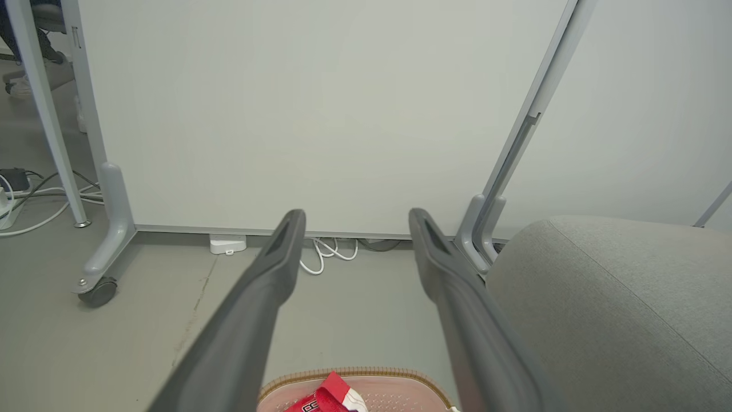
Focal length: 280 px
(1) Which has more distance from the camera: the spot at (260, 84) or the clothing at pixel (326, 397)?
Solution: the spot at (260, 84)
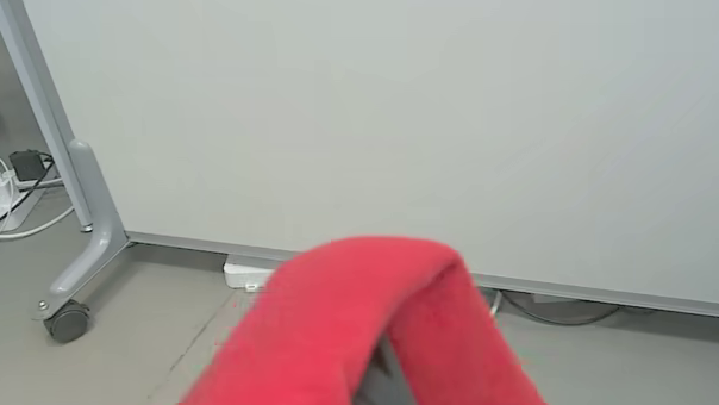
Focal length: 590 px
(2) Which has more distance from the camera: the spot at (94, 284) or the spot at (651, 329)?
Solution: the spot at (94, 284)
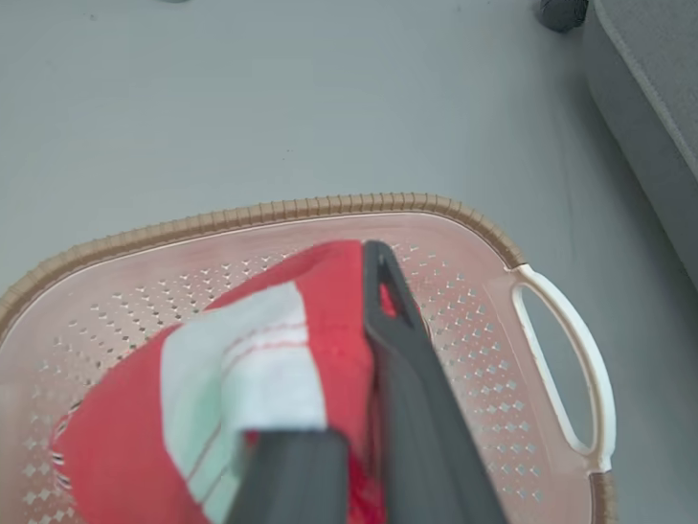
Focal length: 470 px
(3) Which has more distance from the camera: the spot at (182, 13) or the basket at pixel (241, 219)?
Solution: the spot at (182, 13)
